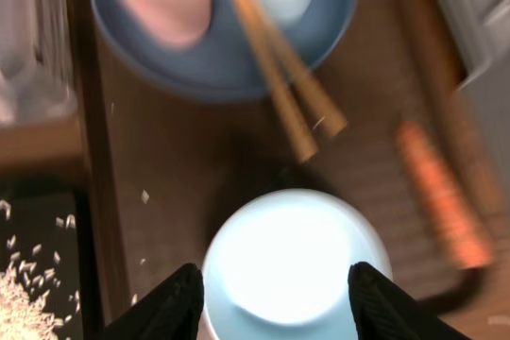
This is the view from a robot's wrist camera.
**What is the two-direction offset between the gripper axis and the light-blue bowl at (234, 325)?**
2.6 cm to the left / 11.6 cm down

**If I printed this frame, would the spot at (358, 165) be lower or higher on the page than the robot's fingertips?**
higher

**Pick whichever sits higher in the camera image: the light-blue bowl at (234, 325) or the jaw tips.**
the jaw tips

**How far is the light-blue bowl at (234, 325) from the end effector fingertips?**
13.8 cm

